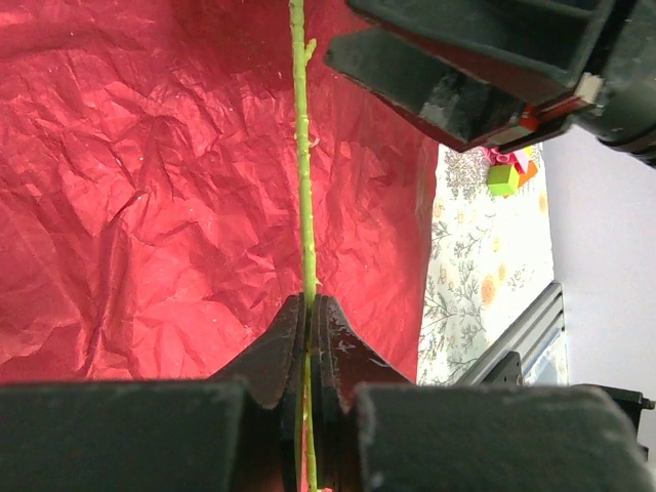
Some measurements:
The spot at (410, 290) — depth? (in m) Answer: 0.376 metres
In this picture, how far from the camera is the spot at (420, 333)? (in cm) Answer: 39.6 centimetres
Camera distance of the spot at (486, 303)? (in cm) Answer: 49.9 centimetres
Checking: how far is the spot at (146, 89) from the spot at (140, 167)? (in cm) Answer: 3.7 centimetres
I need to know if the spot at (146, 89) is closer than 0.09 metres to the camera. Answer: nope
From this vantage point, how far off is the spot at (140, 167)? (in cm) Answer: 20.8 centimetres
